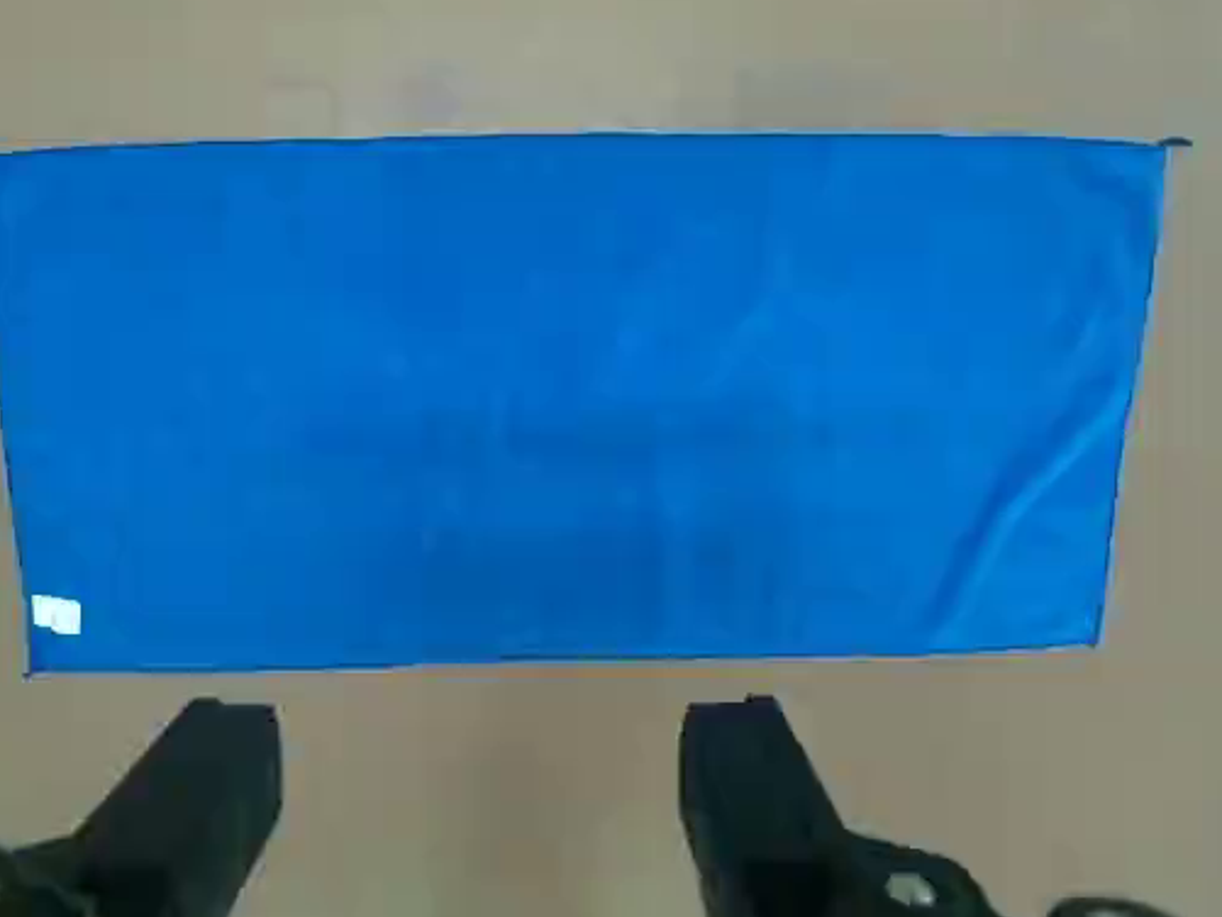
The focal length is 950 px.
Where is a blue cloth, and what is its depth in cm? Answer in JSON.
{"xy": [596, 396], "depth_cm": 60.6}
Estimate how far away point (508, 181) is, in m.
0.58
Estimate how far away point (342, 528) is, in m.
0.62
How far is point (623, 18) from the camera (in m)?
0.57
